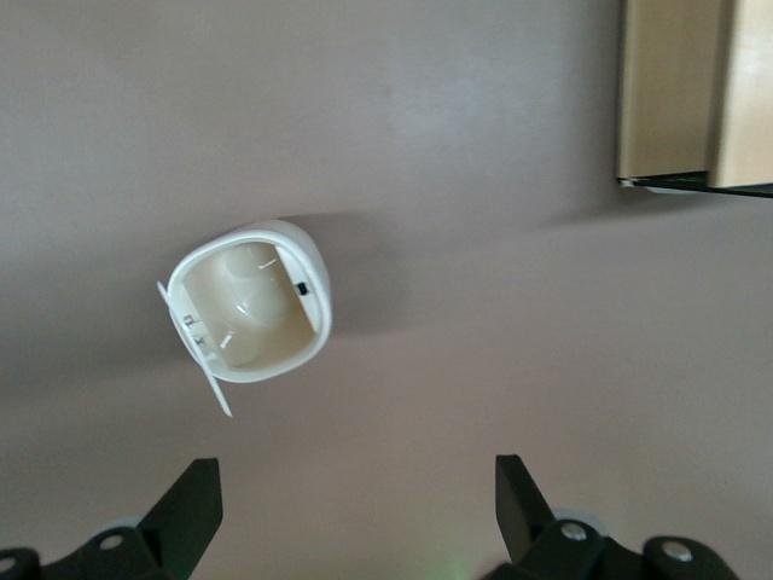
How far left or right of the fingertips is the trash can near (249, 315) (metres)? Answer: left: 0.152 m
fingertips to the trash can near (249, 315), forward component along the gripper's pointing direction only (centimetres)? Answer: around 36.6 cm
